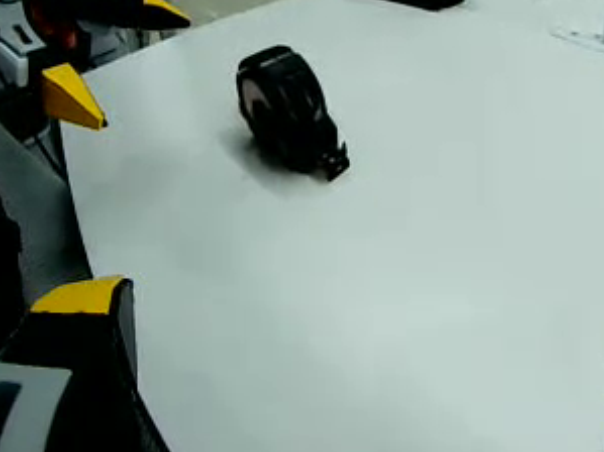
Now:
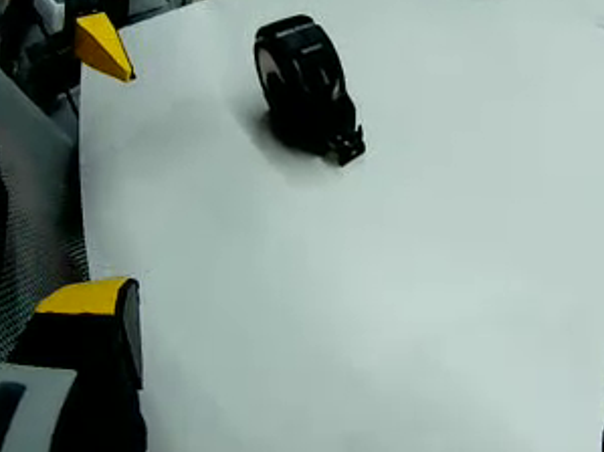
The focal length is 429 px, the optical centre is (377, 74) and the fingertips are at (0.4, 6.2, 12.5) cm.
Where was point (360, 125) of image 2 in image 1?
[343, 143]
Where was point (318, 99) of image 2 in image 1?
[302, 122]
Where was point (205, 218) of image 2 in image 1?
[206, 240]
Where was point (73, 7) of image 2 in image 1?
[37, 60]
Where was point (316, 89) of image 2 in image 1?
[301, 113]
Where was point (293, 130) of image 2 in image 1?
[281, 152]
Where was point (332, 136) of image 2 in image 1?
[318, 154]
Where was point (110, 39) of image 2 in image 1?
[78, 89]
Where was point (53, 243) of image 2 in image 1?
[57, 272]
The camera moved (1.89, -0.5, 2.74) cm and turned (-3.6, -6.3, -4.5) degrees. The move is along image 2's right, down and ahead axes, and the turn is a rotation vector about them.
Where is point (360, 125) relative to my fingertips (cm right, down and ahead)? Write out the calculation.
Match in image 1: (343, 143)
Lens distortion: small
With the camera's turn undone = (343, 143) rotated by (3.6, 6.3, 4.5) degrees = (386, 114)
Shift in x = 386 - 360 = 26 px
Pixels from centre = 386 - 377 = 9 px
Depth = (focal length * move right - pixels from centre * move ahead) / shift = (429 * 1.89 - 9 * 2.74) / 26 = (810.81 - 24.66) / 26 = 786.15 / 26 = 30.2 cm
Right of the camera = (x - centre x) * depth / focal length = (360 - 377) * 30.2 / 429 = -1.2 cm
Down from the camera = (y - centre y) * depth / focal length = (125 - 74) * 30.2 / 429 = 3.6 cm
From the fingertips = (right, down, depth) - fingertips = (-1.2, 3.6, 30.2) - (0.4, 6.2, 12.5) = (-1.6, -2.6, 17.7) cm
Between the fingers? no
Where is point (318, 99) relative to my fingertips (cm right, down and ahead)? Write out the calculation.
Match in image 1: (302, 122)
Lens distortion: small
With the camera's turn undone = (302, 122) rotated by (3.6, 6.3, 4.5) degrees = (348, 90)
Shift in x = 348 - 318 = 30 px
Pixels from centre = 348 - 377 = -29 px
Depth = (focal length * move right - pixels from centre * move ahead) / shift = (429 * 1.89 - (-29) * 2.74) / 30 = (810.81 - (-79.46)) / 30 = 890.27 / 30 = 29.7 cm
Right of the camera = (x - centre x) * depth / focal length = (318 - 377) * 29.7 / 429 = -4.1 cm
Down from the camera = (y - centre y) * depth / focal length = (99 - 74) * 29.7 / 429 = 1.7 cm
From the fingertips = (right, down, depth) - fingertips = (-4.1, 1.7, 29.7) - (0.4, 6.2, 12.5) = (-4.5, -4.5, 17.2) cm
Between the fingers? no
